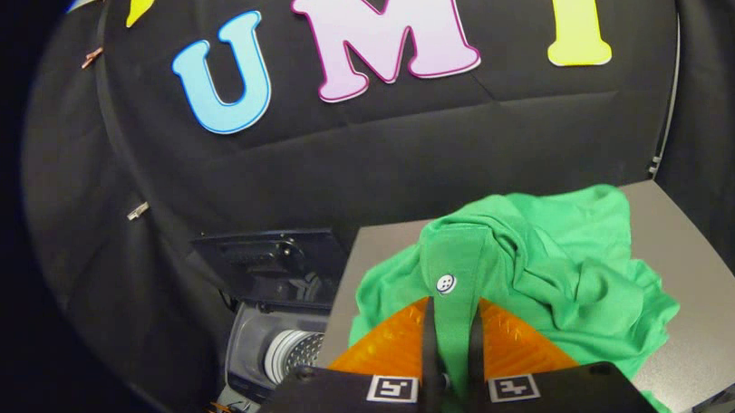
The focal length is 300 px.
Prompt: Depth to the spot near x=267, y=319, please.
Response: Relative to the camera, the spot near x=267, y=319 sits at a depth of 24.3 inches.

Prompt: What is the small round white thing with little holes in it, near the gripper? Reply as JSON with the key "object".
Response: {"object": "button"}

Prompt: How far back from the point at x=562, y=96 is the point at x=397, y=193 along the optical axis?
Response: Along the optical axis, the point at x=397, y=193 lies beyond the point at x=562, y=96 by 9.8 inches.

Prompt: Ranking the point at x=320, y=24 and the point at x=248, y=315 by distance from the camera, which comes out farther?
Response: Measured from the camera, the farther of the point at x=320, y=24 and the point at x=248, y=315 is the point at x=248, y=315.

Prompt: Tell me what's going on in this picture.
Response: A two-fingered gripper is at a piece of green cloth lying on a grey surface, with an open dark container beside it and big pastel letters on the black fabric behind.

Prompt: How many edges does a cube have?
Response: Twelve edges

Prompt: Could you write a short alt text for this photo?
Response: A gripper with orange fingers reaches for a crumpled green garment in front of a black backdrop with colourful letters.

Prompt: How far is the point at x=248, y=315 away from the spot near x=267, y=319?
Response: The point at x=248, y=315 and the spot near x=267, y=319 sit about 1.9 inches from each other.

